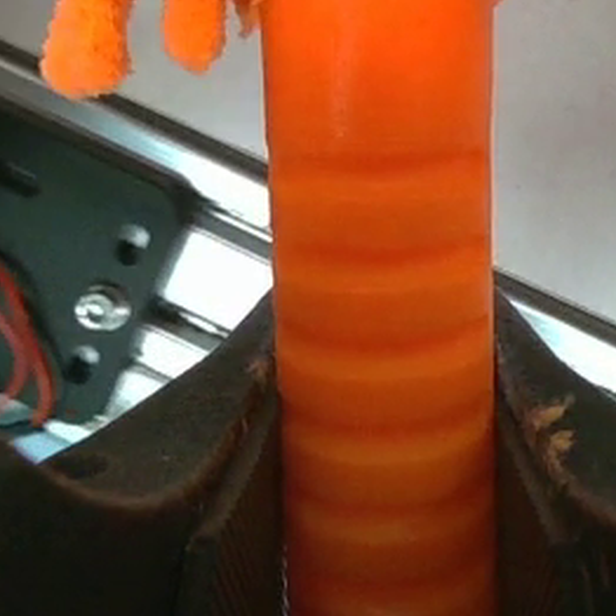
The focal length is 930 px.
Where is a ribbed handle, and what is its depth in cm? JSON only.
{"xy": [375, 24], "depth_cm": 8.7}
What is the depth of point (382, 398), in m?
0.093
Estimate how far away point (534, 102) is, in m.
0.233
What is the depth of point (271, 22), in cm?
9.2
